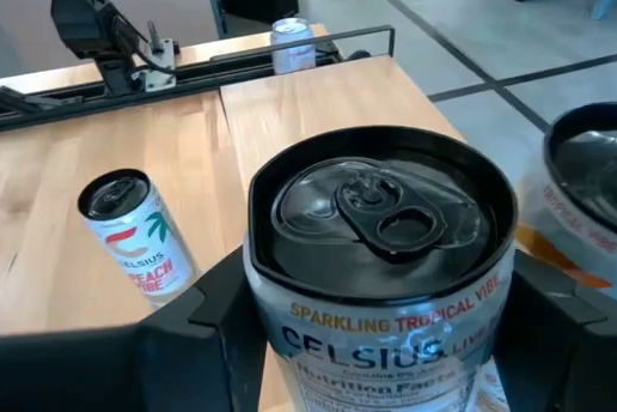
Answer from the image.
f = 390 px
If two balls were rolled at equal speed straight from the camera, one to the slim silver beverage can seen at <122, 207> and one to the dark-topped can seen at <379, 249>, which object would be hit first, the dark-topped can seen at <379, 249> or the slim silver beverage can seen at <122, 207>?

the dark-topped can

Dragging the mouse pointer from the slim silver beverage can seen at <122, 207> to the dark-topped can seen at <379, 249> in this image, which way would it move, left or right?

right

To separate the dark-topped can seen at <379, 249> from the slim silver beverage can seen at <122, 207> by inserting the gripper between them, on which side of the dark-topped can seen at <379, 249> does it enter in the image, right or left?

left

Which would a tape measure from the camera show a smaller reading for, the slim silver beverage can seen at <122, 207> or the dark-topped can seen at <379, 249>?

the dark-topped can

